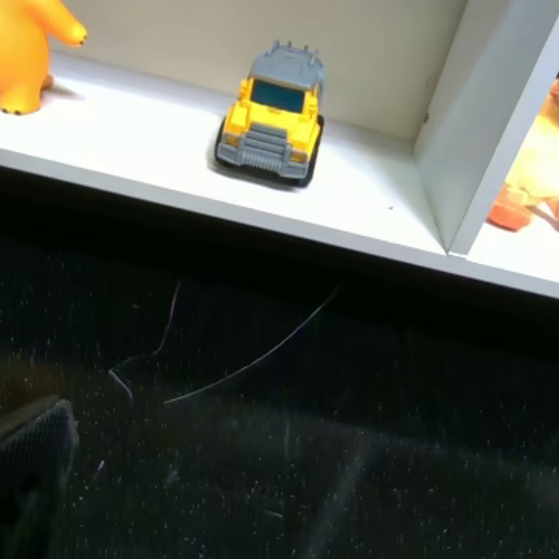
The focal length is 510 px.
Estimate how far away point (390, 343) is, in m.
0.371
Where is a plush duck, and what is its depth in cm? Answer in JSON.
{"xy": [539, 176], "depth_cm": 34.2}
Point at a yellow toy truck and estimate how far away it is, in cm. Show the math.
Location: (274, 121)
Opposite edges: (261, 170), (297, 48)
Size in the image = √((297 − 261)² + (170 − 48)²) = 127 px
Actual size ≈ 7.6 cm
Depth = focal length × actual size ÷ size in the image = 510 × 7.6 ÷ 127 = 30.5 cm
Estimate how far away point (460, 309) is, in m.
0.428
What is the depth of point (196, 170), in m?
0.316
